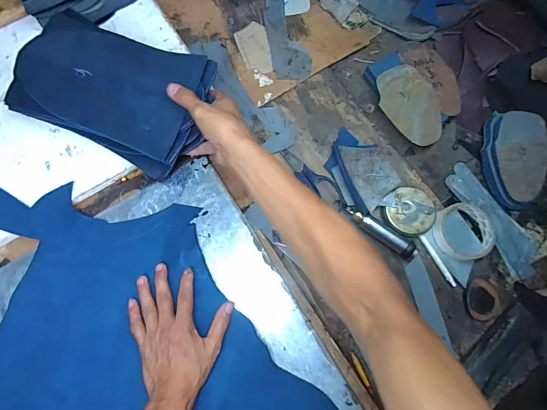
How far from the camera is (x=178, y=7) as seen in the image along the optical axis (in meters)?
0.582

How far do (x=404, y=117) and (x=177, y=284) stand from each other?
1.455 ft

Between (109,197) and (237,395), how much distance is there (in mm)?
336

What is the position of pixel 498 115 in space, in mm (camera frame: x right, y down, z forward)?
(381, -153, 531)

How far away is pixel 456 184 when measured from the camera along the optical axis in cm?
53.4

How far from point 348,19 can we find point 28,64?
0.526 metres

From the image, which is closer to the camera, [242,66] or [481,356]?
[481,356]

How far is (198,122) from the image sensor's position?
0.390 metres

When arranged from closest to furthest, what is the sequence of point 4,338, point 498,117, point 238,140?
point 238,140 < point 4,338 < point 498,117

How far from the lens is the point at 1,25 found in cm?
50.4

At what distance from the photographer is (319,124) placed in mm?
544

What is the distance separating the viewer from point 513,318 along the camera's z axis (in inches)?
17.97

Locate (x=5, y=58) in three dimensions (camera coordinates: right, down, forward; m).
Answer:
(-0.427, -0.235, 0.505)

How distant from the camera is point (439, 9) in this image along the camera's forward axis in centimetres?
60.4

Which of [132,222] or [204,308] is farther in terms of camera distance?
[132,222]

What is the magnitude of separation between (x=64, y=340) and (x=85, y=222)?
16.1 cm

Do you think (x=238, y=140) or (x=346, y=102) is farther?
(x=346, y=102)

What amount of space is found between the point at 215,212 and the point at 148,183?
0.116m

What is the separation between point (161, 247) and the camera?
0.468m

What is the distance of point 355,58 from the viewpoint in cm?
59.4

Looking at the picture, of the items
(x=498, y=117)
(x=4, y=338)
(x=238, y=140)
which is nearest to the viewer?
(x=238, y=140)

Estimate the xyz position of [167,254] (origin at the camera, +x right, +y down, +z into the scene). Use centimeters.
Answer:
(-15.4, 7.1, 46.3)

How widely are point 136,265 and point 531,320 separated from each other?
58.0cm
